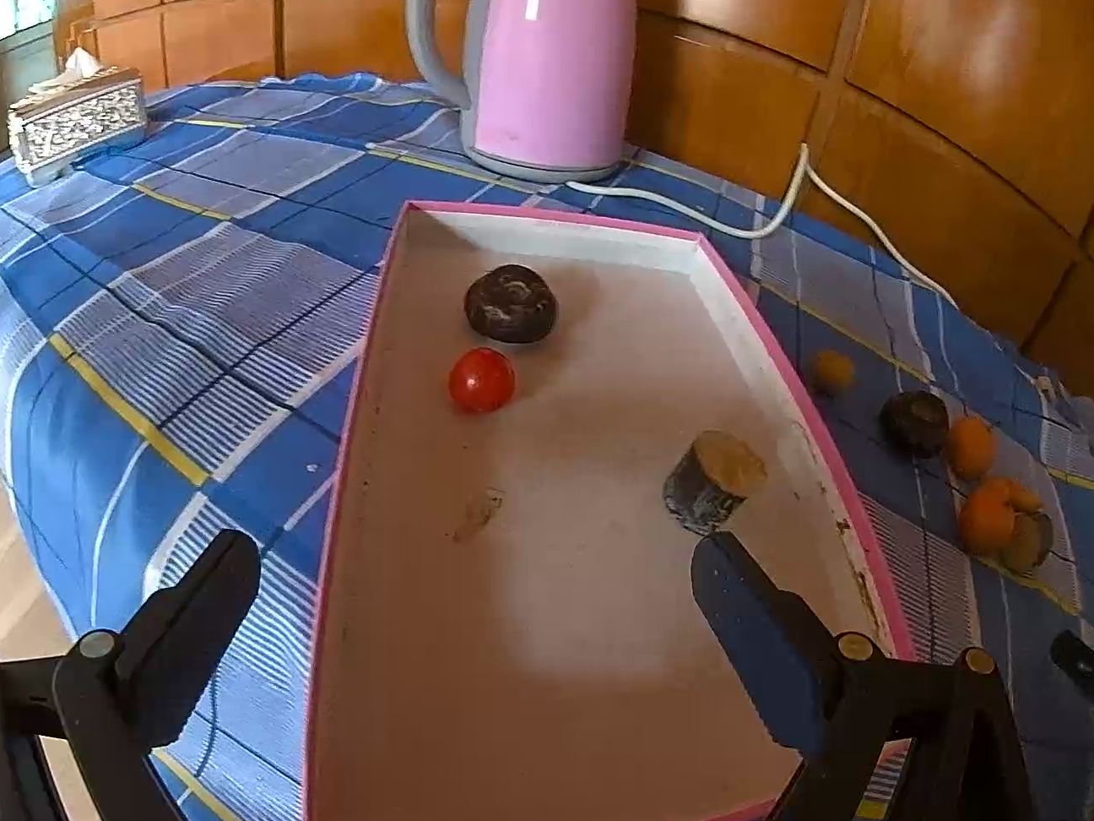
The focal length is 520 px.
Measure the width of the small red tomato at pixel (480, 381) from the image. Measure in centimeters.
2.7 centimeters
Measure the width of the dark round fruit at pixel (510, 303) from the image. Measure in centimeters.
4.4 centimeters
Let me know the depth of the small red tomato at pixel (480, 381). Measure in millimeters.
201 millimeters
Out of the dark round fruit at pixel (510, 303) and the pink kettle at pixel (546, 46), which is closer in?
The dark round fruit
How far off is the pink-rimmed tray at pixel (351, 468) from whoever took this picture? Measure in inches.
6.5 inches
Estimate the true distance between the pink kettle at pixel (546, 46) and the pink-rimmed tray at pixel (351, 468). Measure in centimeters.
34.0 centimeters
